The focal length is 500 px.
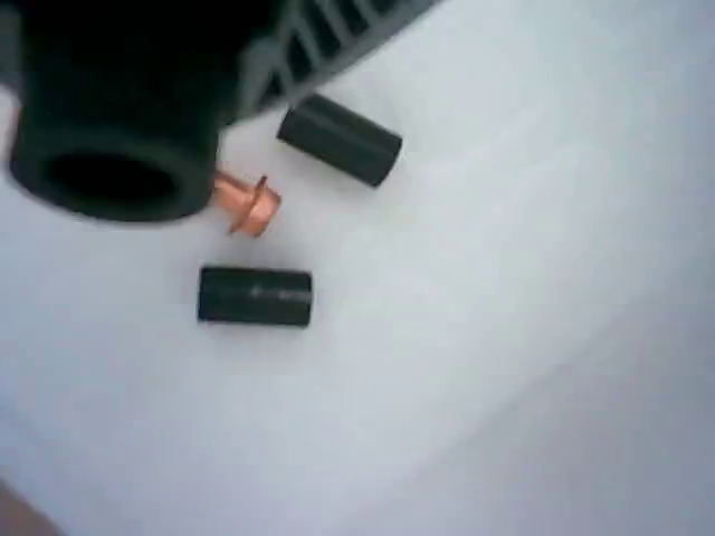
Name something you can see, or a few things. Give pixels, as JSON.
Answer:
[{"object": "bolt", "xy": [251, 203]}]

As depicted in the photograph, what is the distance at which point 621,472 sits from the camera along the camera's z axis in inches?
11.98

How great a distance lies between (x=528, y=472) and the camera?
0.997ft
